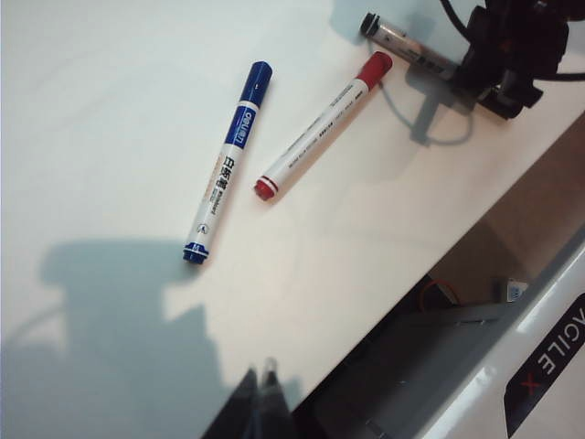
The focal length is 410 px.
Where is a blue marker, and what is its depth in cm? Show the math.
Pixel: (196, 251)
Opposite edges: (192, 261), (266, 63)
Size in the image = √((266 − 192)² + (261 − 63)²) = 211 px
Physical size ≈ 14.4 cm
Distance = focal length × physical size / size in the image = 410 × 14.4 / 211 = 28.0 cm
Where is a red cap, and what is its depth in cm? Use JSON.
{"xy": [378, 64], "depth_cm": 30.9}
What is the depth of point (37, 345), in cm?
24.1
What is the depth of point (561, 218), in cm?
127.3
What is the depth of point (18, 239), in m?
0.249
